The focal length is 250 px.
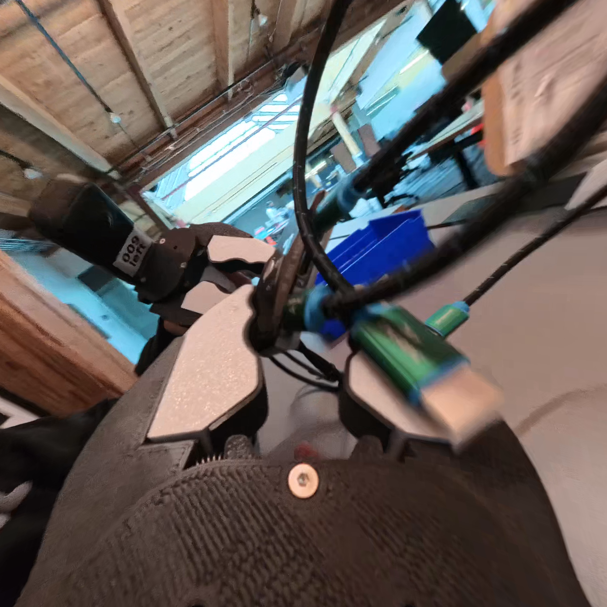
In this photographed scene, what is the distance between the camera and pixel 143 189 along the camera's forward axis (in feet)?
15.108

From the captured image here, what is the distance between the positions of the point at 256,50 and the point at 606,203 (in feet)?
19.657

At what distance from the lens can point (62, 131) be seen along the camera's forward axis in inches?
114.81

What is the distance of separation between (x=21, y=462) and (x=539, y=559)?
1.534 ft

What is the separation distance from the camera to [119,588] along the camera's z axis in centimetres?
3.8

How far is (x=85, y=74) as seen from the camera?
9.173 feet

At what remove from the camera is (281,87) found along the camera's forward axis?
495.9 cm

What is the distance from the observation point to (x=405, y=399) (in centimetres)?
7.0

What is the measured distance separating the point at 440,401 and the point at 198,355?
2.82 inches

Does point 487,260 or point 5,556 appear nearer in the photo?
point 5,556

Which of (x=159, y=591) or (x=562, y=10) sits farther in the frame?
(x=562, y=10)

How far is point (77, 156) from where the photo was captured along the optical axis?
12.029 feet

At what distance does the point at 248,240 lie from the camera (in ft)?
0.691

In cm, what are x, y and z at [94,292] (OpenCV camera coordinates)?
(-394.2, -21.2, 480.7)

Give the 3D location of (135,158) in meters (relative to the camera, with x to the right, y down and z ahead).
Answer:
(-2.909, -2.514, 4.418)

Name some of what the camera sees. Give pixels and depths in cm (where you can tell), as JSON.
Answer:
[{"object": "plugged-in green plug", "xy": [295, 312], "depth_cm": 11.4}, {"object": "blue bin", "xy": [377, 243]}, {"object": "loose green plug", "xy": [410, 354], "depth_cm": 7.2}]

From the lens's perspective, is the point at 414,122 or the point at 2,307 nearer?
the point at 414,122

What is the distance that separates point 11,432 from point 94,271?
567.5cm
